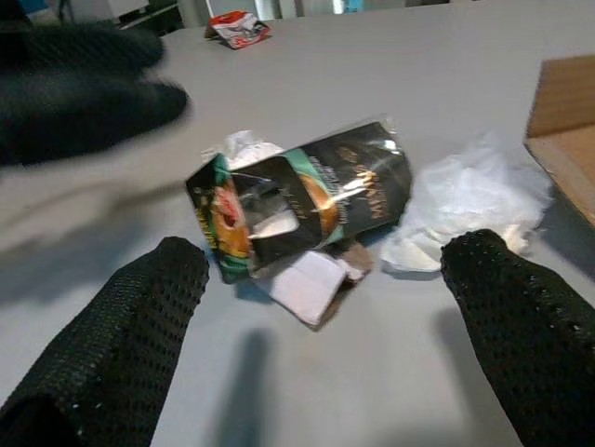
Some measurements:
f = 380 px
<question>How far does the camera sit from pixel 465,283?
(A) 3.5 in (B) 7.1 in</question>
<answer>A</answer>
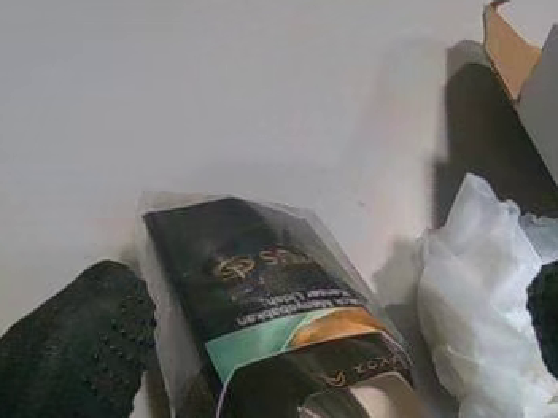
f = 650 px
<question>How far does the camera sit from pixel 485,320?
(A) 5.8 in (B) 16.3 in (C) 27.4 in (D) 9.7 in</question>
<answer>A</answer>
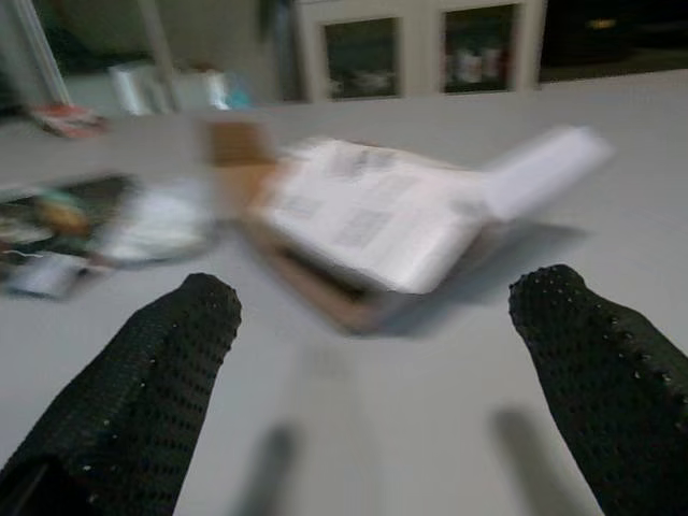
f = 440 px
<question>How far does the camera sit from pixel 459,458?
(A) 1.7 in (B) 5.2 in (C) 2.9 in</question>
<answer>B</answer>
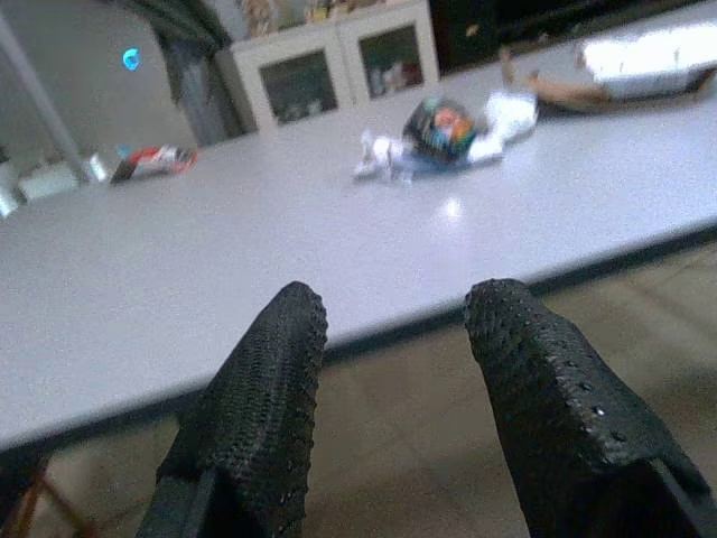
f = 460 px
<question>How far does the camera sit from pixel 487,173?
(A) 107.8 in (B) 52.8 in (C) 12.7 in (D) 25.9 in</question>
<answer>C</answer>
